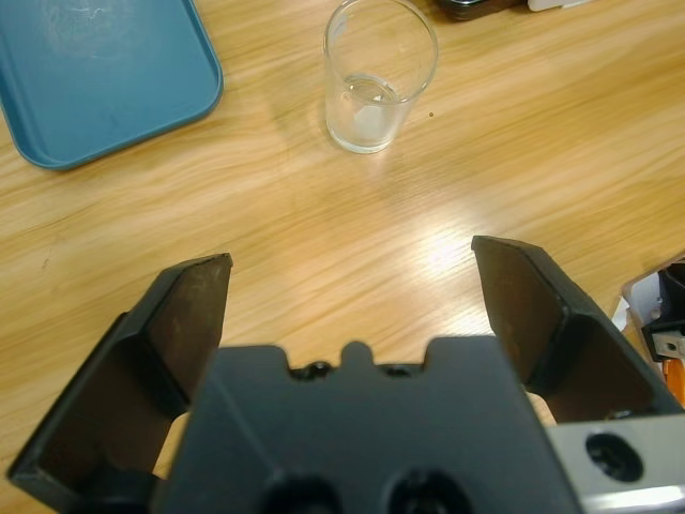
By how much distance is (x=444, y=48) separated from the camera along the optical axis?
0.287 m

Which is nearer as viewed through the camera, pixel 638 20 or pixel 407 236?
pixel 407 236

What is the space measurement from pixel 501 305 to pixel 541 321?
1.9 centimetres

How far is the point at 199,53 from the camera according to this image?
0.864 ft

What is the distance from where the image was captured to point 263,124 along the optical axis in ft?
0.884

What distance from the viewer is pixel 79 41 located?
0.254 metres

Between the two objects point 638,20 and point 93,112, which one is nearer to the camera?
point 93,112

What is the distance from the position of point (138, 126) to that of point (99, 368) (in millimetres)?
269

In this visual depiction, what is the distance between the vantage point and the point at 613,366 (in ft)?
0.214

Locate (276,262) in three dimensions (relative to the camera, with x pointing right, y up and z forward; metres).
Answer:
(-0.062, 0.012, 0.268)

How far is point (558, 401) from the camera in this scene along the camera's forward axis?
82 mm

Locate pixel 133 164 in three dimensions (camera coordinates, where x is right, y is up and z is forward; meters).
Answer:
(-0.177, 0.092, 0.258)

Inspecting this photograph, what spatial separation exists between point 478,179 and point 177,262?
271mm

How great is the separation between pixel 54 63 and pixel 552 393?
1.315 ft

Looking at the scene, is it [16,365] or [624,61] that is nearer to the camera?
[16,365]

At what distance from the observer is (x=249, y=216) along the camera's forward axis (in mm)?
267

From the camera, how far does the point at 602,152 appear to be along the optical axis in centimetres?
30.0
